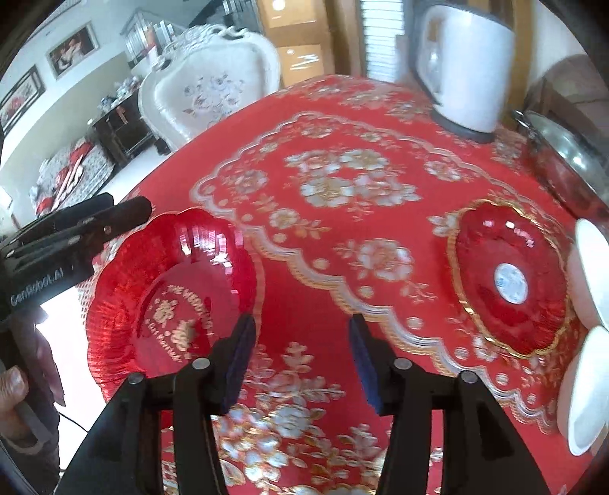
the point at <250, 146> range from camera	13.3 inches
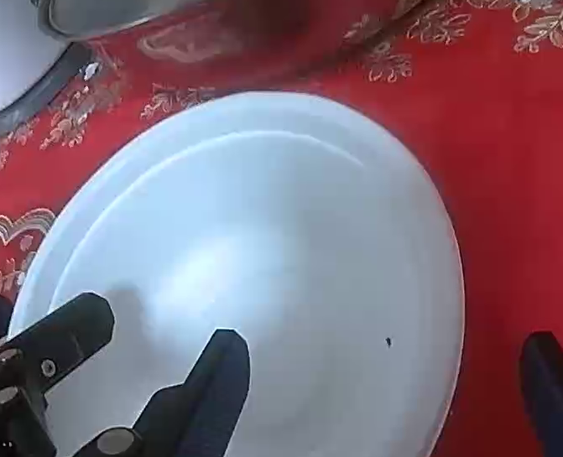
the point at <302, 114> range from camera	6.1 inches
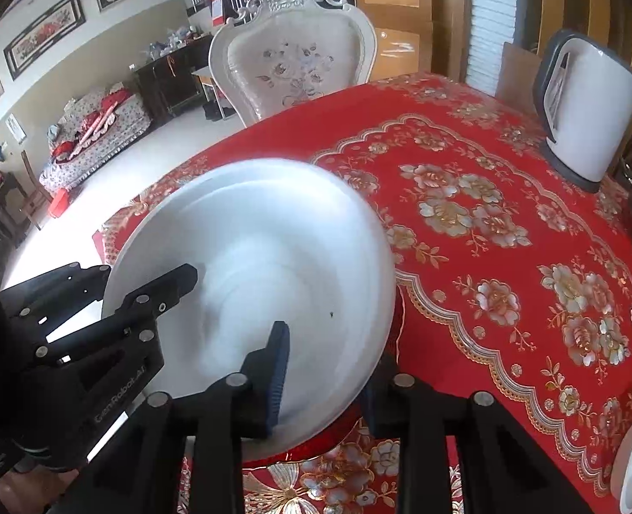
the point at <276, 251> range from camera	6.3 inches
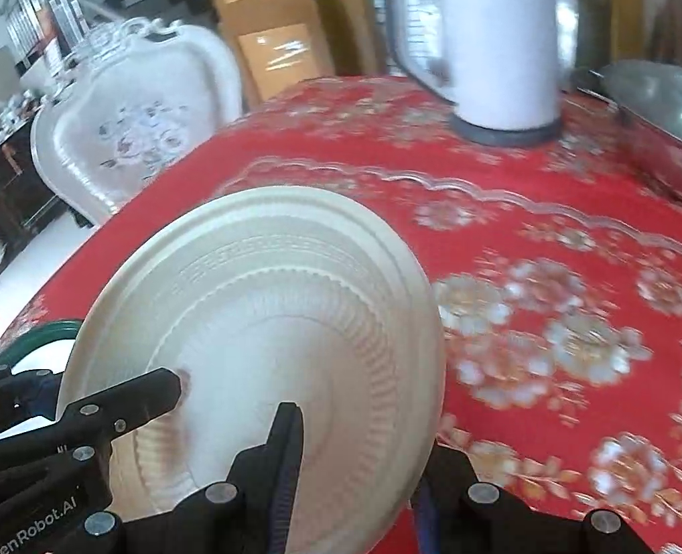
the point at <674, 486> range from camera	5.9 inches
